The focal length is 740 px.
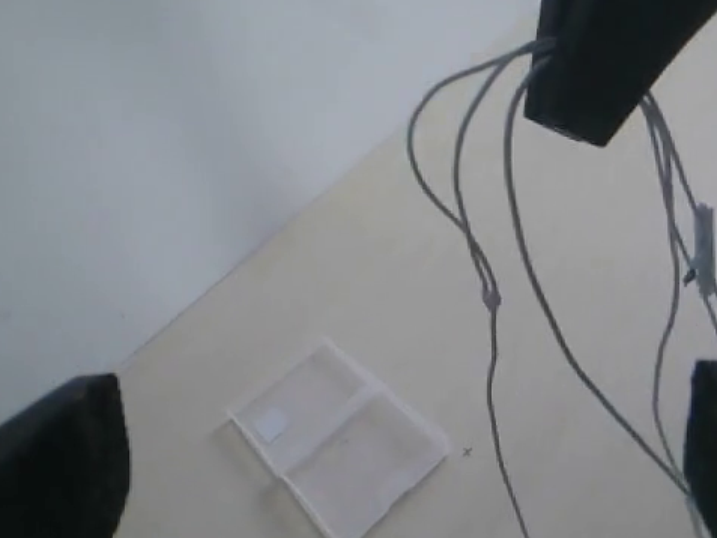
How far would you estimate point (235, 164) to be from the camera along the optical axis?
808 mm

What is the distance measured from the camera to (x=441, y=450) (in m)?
0.57

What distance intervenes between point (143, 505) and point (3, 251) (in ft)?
0.82

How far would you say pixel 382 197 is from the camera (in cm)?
85.0

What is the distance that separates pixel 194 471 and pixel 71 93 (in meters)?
0.35

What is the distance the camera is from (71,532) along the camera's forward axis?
10.6 centimetres

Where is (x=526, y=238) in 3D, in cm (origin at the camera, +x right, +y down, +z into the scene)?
(16.5, -3.0, 71.8)

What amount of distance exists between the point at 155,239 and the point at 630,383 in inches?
18.82

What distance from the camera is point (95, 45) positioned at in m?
0.67

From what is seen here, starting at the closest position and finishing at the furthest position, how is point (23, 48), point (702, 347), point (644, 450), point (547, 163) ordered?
point (644, 450) < point (702, 347) < point (23, 48) < point (547, 163)

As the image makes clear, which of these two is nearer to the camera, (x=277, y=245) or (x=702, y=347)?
(x=702, y=347)

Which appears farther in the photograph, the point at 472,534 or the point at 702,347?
the point at 702,347

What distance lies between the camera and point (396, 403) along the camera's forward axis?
2.038 feet

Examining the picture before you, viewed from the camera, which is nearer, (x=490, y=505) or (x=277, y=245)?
(x=490, y=505)

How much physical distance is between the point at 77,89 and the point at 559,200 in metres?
0.47

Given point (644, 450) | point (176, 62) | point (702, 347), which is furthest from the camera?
point (176, 62)

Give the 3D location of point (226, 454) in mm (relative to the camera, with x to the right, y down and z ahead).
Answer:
(-111, 156, 647)

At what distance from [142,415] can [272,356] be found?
13.2 centimetres

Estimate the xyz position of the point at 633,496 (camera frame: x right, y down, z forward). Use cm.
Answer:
(18.3, 15.0, 49.6)

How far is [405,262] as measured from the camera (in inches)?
29.58

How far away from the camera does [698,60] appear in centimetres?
84.3

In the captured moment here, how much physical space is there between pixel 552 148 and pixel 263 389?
1.339ft

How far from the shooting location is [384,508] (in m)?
0.56
